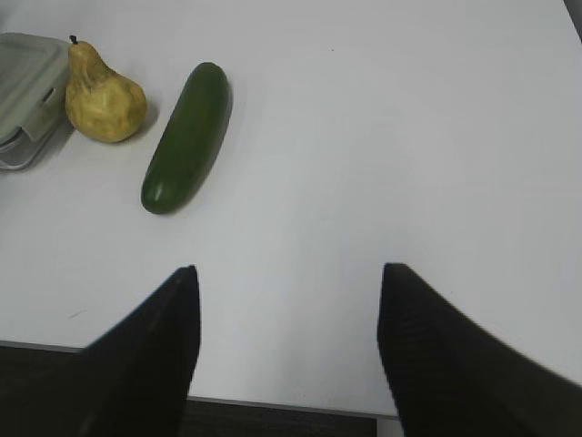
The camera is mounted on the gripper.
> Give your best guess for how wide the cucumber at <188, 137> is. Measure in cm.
5.5 centimetres
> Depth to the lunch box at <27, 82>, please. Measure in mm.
412 millimetres
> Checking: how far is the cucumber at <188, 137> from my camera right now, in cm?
41.4 centimetres
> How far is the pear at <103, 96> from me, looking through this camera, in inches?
16.3 inches
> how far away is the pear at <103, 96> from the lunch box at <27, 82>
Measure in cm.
7.0 centimetres
